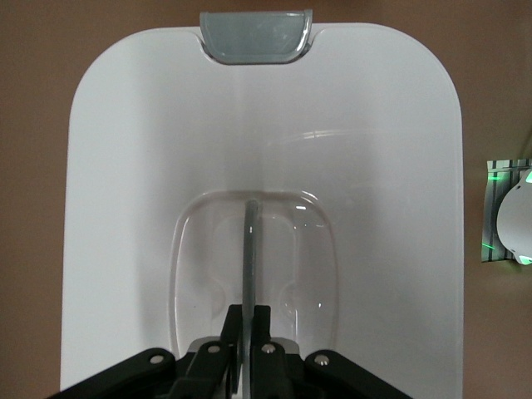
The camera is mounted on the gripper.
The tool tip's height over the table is 13 inches.
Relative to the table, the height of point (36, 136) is 0 inches.
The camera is 19 inches above the table.
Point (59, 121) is 0 inches above the table.
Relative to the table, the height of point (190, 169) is 11 inches.
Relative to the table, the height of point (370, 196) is 12 inches.
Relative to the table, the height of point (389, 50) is 12 inches.
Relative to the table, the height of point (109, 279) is 11 inches.
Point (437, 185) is 13 inches above the table.
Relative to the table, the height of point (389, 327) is 13 inches.
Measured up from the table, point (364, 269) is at 12 inches.
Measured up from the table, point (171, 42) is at 11 inches.
